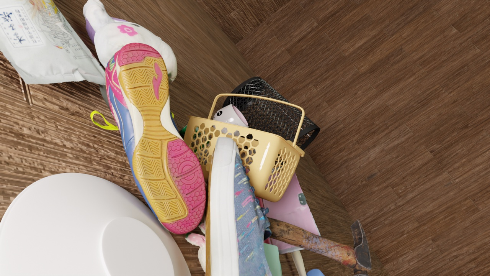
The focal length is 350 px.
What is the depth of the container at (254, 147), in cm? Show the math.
Endpoints: (183, 137), (298, 137)
Actual span ≈ 19.5 cm
Span in the image = 298 − 183 = 115 px
Distance = focal length × actual span ÷ span in the image = 350 × 19.5 ÷ 115 = 59.3 cm
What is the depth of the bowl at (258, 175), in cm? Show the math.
Endpoints: (268, 143), (272, 201)
Actual span ≈ 14.2 cm
Span in the image = √((272 − 268)² + (201 − 143)²) = 58 px
Distance = focal length × actual span ÷ span in the image = 350 × 14.2 ÷ 58 = 85.7 cm
